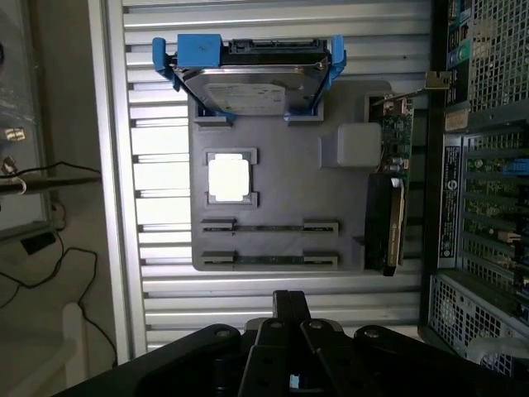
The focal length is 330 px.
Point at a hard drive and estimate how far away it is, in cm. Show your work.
Location: (245, 78)
Endpoints: (163, 75), (335, 77)
Size in the image = sqrt((335 - 163)^2 + (77 - 75)^2) = 172 px
Real size ≈ 11.4 cm
Depth = focal length * real size / size in the image = 330 * 11.4 / 172 = 21.9 cm
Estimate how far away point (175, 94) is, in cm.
35.8
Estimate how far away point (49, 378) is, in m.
1.29
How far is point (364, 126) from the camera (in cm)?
21.3
